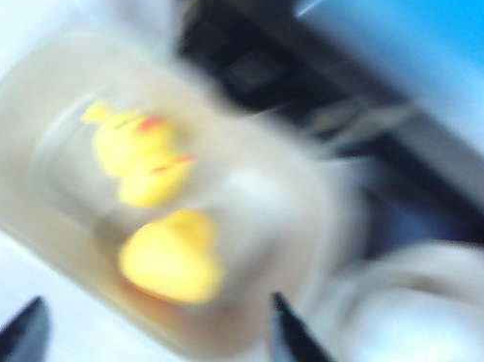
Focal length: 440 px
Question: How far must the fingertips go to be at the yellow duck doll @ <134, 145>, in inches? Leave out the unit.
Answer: 5.1

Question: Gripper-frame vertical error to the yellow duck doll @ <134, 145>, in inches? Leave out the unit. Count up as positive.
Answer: -1.6

